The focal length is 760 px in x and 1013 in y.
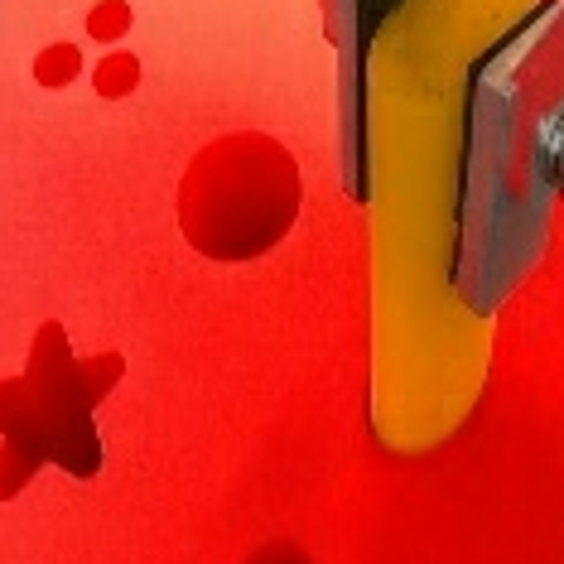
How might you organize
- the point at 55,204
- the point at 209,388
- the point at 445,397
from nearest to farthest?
the point at 445,397
the point at 209,388
the point at 55,204

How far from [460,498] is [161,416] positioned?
75 mm

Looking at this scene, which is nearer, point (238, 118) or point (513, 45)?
point (513, 45)

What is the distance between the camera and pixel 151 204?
22.3cm

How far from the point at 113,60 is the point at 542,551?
174mm

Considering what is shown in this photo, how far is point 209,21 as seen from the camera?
254mm

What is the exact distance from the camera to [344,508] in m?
0.173

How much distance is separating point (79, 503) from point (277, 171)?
0.093 m

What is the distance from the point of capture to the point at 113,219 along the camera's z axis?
0.222m

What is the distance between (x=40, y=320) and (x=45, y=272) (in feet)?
0.039

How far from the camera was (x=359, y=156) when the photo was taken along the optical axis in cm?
14.9

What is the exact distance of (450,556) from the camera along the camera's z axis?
0.539 ft

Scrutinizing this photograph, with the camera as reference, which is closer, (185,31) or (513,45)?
(513,45)

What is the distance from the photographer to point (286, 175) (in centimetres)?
23.1

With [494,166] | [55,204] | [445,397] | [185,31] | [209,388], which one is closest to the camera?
[494,166]

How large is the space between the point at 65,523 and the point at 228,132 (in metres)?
0.097

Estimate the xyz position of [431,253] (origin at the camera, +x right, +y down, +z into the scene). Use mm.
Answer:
(29, -4, 143)

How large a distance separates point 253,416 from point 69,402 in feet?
0.191

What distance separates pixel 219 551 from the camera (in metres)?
0.173

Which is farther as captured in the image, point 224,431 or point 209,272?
point 209,272

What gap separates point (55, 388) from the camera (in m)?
0.213

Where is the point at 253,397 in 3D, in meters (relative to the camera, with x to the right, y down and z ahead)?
(-0.007, 0.022, 0.190)

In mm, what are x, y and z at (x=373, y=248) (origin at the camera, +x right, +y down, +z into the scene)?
(19, -5, 154)
